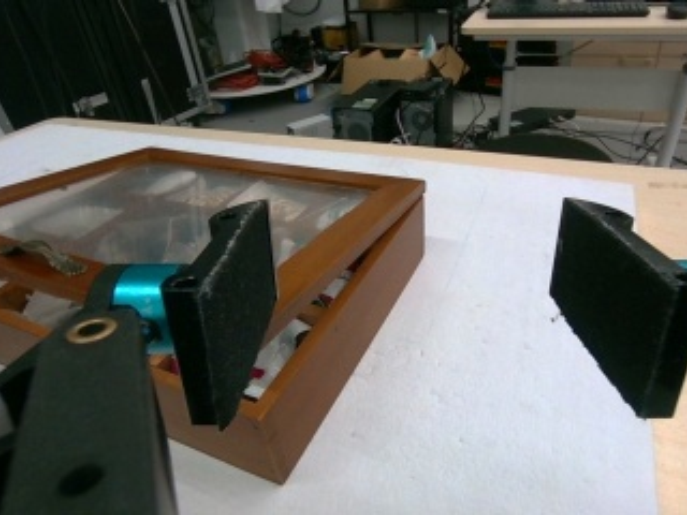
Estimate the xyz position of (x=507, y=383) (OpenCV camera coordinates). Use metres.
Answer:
(0.089, 0.068, 0.246)

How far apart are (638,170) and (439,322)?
0.33 meters

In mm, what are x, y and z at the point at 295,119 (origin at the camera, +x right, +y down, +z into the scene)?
(-282, -827, 2812)

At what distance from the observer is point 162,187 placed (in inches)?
14.52

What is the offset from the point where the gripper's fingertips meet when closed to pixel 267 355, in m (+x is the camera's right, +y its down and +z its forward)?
(-0.052, 0.039, 0.109)

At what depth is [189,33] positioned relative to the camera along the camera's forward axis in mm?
2617

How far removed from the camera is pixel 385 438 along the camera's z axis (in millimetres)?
229

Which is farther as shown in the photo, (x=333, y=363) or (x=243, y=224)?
(x=333, y=363)

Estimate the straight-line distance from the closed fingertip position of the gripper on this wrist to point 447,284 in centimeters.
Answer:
21.6

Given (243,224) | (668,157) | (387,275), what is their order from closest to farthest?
(243,224) → (387,275) → (668,157)

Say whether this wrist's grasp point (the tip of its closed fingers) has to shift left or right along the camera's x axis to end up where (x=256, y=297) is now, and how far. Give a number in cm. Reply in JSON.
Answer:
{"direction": "left", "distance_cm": 3.5}

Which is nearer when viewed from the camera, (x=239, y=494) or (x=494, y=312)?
(x=239, y=494)

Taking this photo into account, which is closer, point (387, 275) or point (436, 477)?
point (436, 477)

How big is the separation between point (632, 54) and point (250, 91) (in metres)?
2.06

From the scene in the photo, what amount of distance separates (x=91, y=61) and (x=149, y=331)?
248.9 cm

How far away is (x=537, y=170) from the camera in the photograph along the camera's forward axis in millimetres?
484

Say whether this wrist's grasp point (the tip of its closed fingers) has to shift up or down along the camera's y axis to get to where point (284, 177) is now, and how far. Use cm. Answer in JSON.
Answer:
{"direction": "up", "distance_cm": 6.8}

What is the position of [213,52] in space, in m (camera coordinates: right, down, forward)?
(-0.780, -1.243, 2.879)

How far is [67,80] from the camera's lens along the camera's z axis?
2063mm

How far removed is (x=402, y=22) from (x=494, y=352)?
3.08 metres

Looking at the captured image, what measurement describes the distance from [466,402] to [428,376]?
26mm

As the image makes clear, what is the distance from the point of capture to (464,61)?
2673 mm

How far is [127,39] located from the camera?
228.2 centimetres

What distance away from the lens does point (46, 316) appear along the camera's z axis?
0.889 feet

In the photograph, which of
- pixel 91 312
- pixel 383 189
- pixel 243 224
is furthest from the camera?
pixel 383 189

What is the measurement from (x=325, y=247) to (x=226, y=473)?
0.392 feet

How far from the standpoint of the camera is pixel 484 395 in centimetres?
24.1
